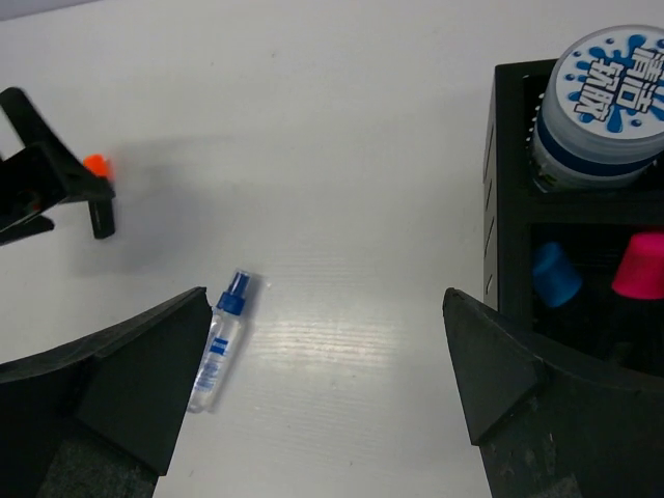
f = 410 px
The depth at the pink cap near [639, 277] is 203 millimetres.
To center on the pink cap near [639, 277], the arm must translate right.
